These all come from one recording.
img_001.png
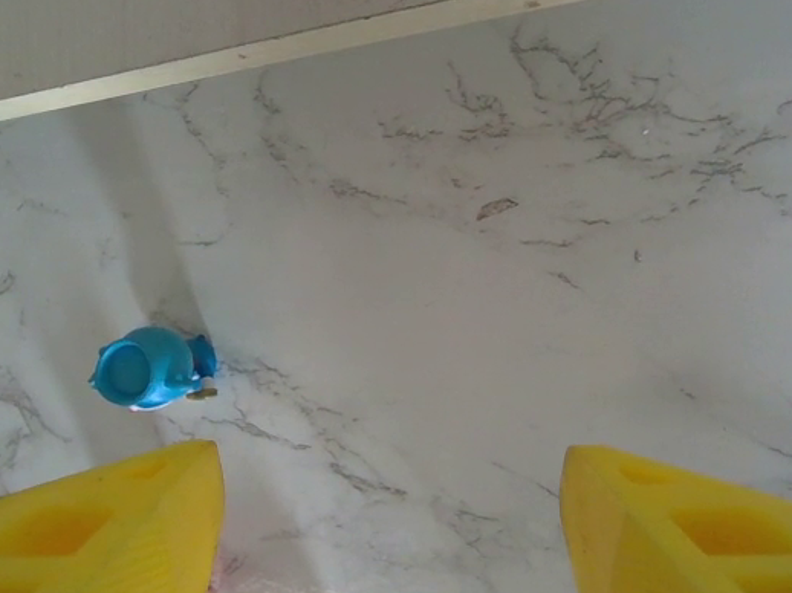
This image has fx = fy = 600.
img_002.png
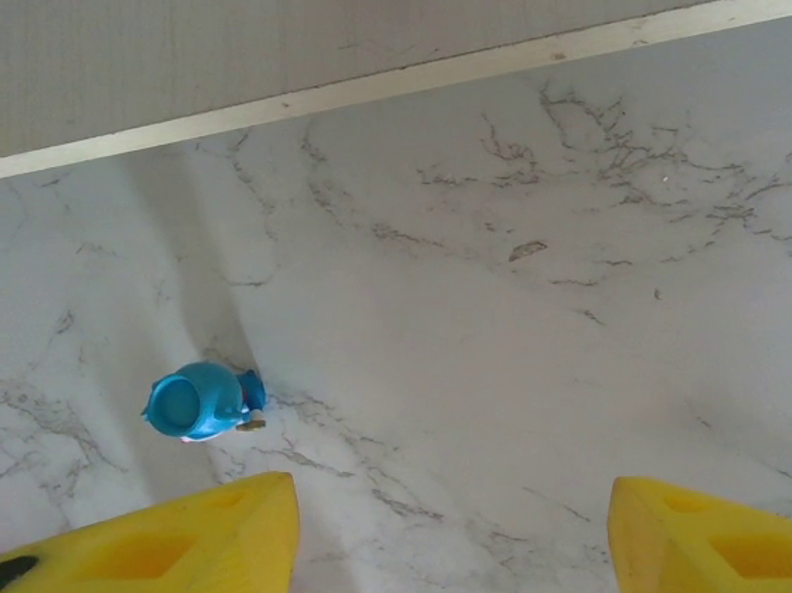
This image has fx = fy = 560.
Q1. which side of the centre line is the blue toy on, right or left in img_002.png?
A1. left

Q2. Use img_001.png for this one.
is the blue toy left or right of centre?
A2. left

